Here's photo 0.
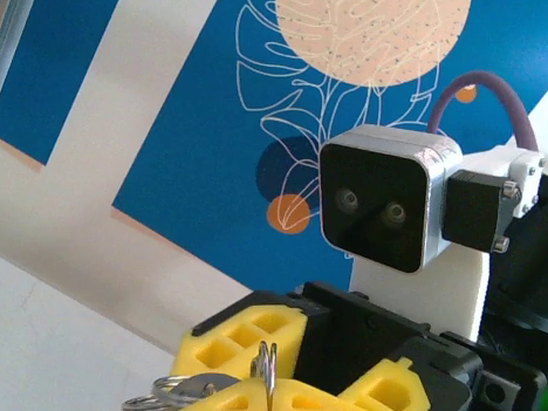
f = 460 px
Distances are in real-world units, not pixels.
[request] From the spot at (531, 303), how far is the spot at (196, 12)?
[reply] Approx. 53.8 centimeters.
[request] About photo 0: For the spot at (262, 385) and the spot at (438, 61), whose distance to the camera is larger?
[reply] The spot at (438, 61).
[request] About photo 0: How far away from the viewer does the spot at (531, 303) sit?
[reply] Approx. 19.8 centimeters.
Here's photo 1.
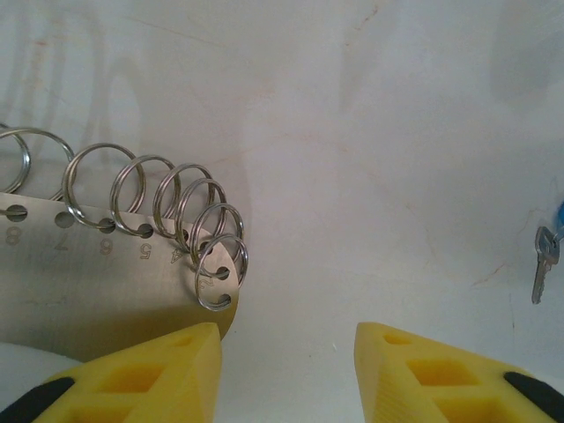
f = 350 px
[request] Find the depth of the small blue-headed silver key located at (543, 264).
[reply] Approx. 22.1 centimeters.
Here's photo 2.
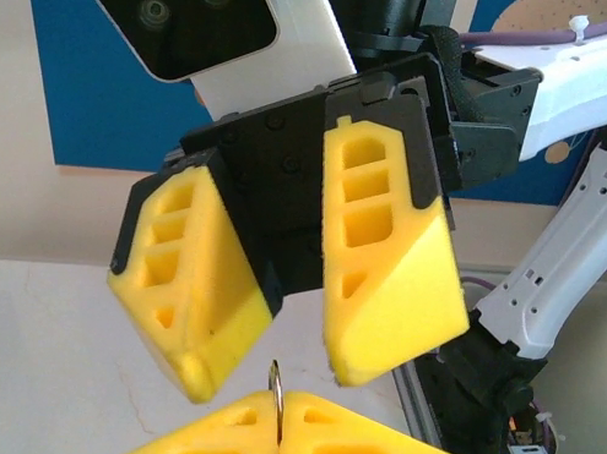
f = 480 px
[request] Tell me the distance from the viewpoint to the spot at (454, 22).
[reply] Approx. 61.8 centimeters.
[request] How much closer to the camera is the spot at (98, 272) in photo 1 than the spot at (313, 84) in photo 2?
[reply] 6.6 centimeters.
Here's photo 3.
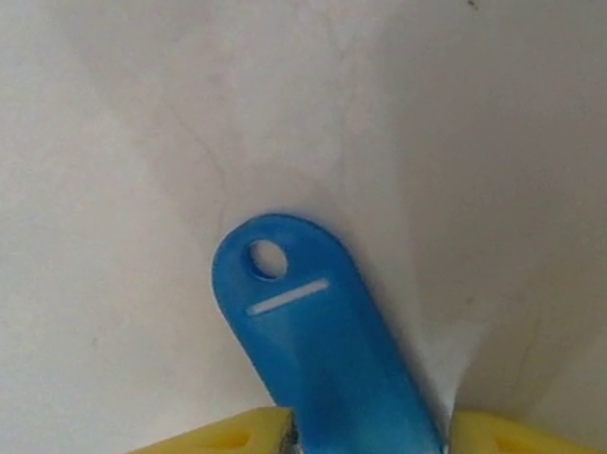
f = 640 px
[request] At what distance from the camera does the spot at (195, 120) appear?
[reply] Approx. 8.6 centimeters.
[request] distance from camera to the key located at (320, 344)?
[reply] Approx. 8.9 centimeters.
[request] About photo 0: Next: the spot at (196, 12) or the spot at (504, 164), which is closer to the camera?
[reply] The spot at (504, 164).
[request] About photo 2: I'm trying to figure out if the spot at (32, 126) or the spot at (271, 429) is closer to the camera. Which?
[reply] The spot at (271, 429).
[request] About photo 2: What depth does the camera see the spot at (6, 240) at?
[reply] Approx. 73.2 centimeters.
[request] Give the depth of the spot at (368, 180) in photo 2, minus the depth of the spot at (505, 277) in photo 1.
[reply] -8.5 centimeters.
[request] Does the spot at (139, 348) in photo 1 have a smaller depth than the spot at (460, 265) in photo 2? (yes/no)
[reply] Yes.
